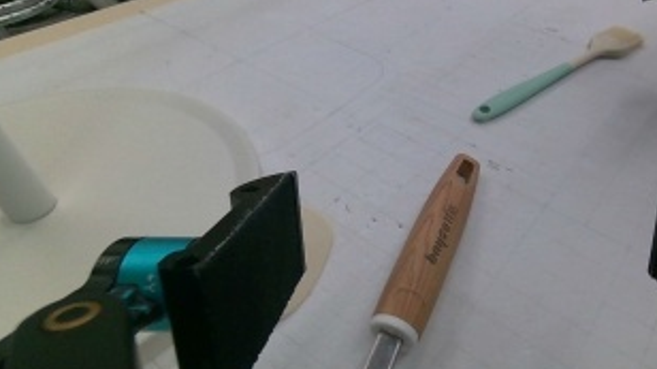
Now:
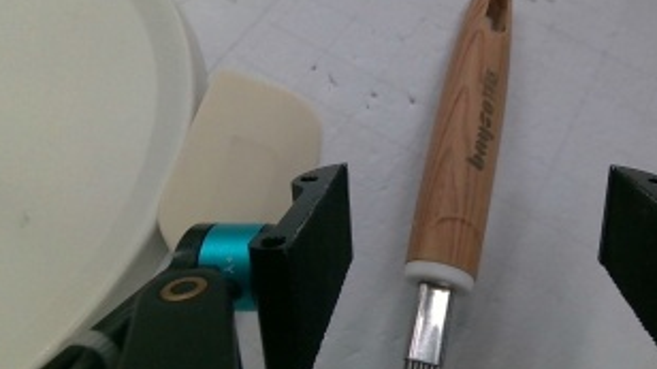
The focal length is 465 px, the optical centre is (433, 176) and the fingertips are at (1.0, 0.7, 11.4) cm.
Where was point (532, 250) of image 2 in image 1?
[472, 333]
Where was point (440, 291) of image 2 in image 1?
[392, 339]
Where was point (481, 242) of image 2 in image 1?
[429, 314]
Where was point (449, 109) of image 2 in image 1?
[419, 226]
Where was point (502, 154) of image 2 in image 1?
[456, 264]
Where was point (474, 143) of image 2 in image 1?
[432, 247]
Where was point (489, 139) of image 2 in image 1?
[443, 246]
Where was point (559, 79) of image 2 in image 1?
[509, 220]
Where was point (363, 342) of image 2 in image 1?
out of view
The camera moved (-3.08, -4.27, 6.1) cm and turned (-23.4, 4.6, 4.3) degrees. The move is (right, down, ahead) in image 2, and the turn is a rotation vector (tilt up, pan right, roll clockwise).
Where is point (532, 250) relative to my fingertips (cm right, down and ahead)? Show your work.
Same point in image 1: (472, 333)
Lens distortion: small
Corrected for the turn = (472, 333) rotated by (23.4, -4.6, -4.3) degrees = (437, 135)
Shift in y = 135 − 250 = -115 px
Pixels from centre = 135 − 176 = -41 px
Depth = (focal length × move down − pixels from centre × move ahead) ÷ shift = (465 × (-4.27) − (-41) × 6.1) ÷ (-115) = (-1985.55 − (-250.1)) ÷ (-115) = -1735.45 ÷ (-115) = 15.1 cm
Right of the camera = (x − centre x) × depth ÷ focal length = (532 − 433) × 15.1 ÷ 465 = 3.2 cm
Down from the camera = (y − centre y) × depth ÷ focal length = (250 − 176) × 15.1 ÷ 465 = 2.4 cm
Offset = (right, down, depth) − fingertips = (3.2, 2.4, 15.1) − (1.0, 0.7, 11.4) = (2.2, 1.7, 3.7) cm
Would the fingertips close on that exact spot? no
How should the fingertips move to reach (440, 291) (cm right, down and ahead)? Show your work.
Same point in image 1: (392, 339)
Lens distortion: small
Corrected for the turn = (392, 339) rotated by (23.4, -4.6, -4.3) degrees = (362, 147)
Shift in y = 147 − 291 = -144 px
Pixels from centre = 147 − 176 = -29 px
Depth = (focal length × move down − pixels from centre × move ahead) ÷ shift = (465 × (-4.27) − (-29) × 6.1) ÷ (-144) = (-1985.55 − (-176.9)) ÷ (-144) = -1808.65 ÷ (-144) = 12.6 cm
Right of the camera = (x − centre x) × depth ÷ focal length = (440 − 433) × 12.6 ÷ 465 = 0.2 cm
Down from the camera = (y − centre y) × depth ÷ focal length = (291 − 176) × 12.6 ÷ 465 = 3.1 cm
Offset = (right, down, depth) − fingertips = (0.2, 3.1, 12.6) − (1.0, 0.7, 11.4) = (-0.8, 2.4, 1.2) cm
Would the fingertips close on that exact spot? no
